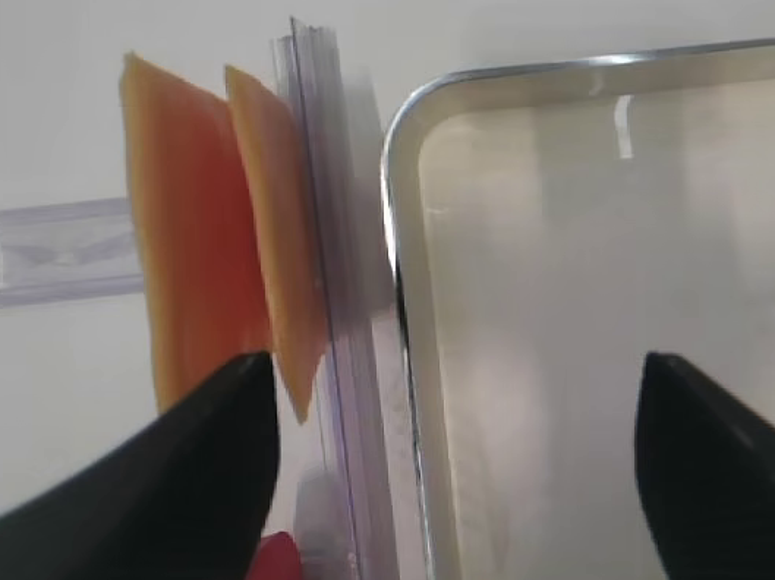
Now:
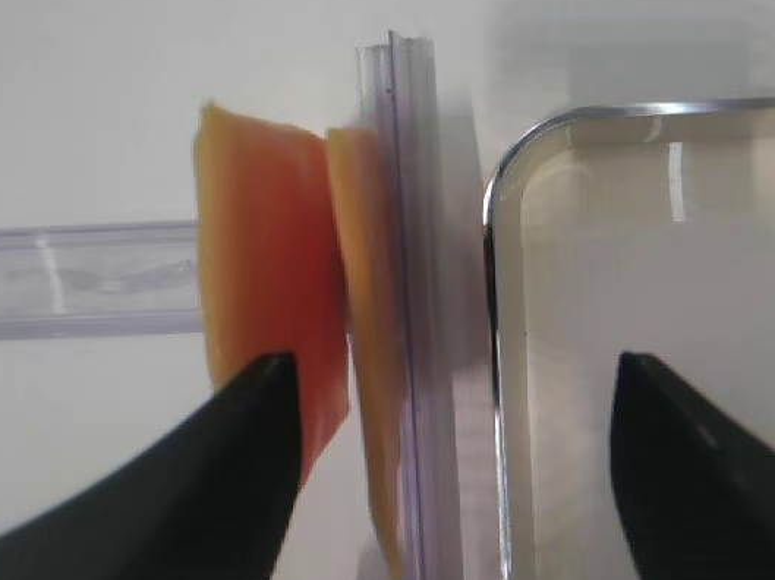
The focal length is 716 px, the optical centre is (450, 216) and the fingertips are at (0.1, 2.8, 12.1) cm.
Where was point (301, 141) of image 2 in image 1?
[216, 103]
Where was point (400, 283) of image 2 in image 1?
[317, 237]
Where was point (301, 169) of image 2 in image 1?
[218, 128]
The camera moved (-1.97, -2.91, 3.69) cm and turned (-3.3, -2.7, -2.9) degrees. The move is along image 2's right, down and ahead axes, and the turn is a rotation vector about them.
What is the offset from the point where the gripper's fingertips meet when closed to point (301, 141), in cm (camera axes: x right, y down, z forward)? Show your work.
Same point in image 1: (216, 103)
Lens distortion: small
Corrected for the turn = (216, 103) rotated by (3.3, 2.7, 2.9) degrees = (257, 51)
Disparity in y = 51 - 141 = -90 px
Pixels from centre = 51 - 216 = -165 px
Depth = (focal length * move down - pixels from centre * move ahead) / disparity = (716 * (-2.91) - (-165) * 3.69) / (-90) = (-2083.56 - (-608.85)) / (-90) = -1474.71 / (-90) = 16.4 cm
Right of the camera = (x - centre x) * depth / focal length = (301 - 450) * 16.4 / 716 = -3.4 cm
Down from the camera = (y - centre y) * depth / focal length = (141 - 216) * 16.4 / 716 = -1.7 cm
From the fingertips = (right, down, depth) - fingertips = (-3.4, -1.7, 16.4) - (0.1, 2.8, 12.1) = (-3.5, -4.5, 4.3) cm
Would closing now pinch that exact spot? no
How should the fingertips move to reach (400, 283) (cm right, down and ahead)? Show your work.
Same point in image 1: (317, 237)
Lens distortion: small
Corrected for the turn = (317, 237) rotated by (3.3, 2.7, 2.9) degrees = (352, 190)
Disparity in y = 190 - 283 = -93 px
Pixels from centre = 190 - 216 = -26 px
Depth = (focal length * move down - pixels from centre * move ahead) / disparity = (716 * (-2.91) - (-26) * 3.69) / (-93) = (-2083.56 - (-95.94)) / (-93) = -1987.62 / (-93) = 21.4 cm
Right of the camera = (x - centre x) * depth / focal length = (400 - 450) * 21.4 / 716 = -1.5 cm
Down from the camera = (y - centre y) * depth / focal length = (283 - 216) * 21.4 / 716 = 2.0 cm
From the fingertips = (right, down, depth) - fingertips = (-1.5, 2.0, 21.4) - (0.1, 2.8, 12.1) = (-1.6, -0.8, 9.3) cm
Would closing now pinch that exact spot? no
